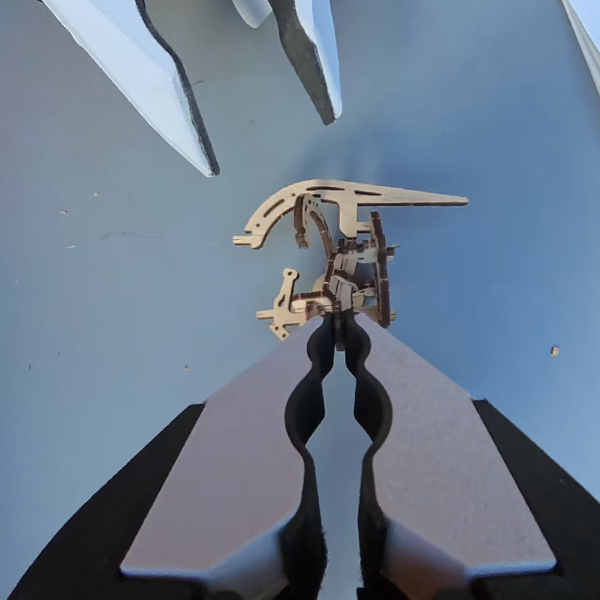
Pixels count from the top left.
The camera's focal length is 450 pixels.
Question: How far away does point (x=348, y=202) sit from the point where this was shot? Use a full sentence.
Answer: The camera's distance to point (x=348, y=202) comes out to 15.9 centimeters.

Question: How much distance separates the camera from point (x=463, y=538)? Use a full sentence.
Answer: In this image, the depth of point (x=463, y=538) is roughly 6.2 centimeters.

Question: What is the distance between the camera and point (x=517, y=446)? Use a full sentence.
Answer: The scene depth at point (x=517, y=446) is 7.8 centimeters.

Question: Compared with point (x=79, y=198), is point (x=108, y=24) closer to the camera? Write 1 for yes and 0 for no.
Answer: 1

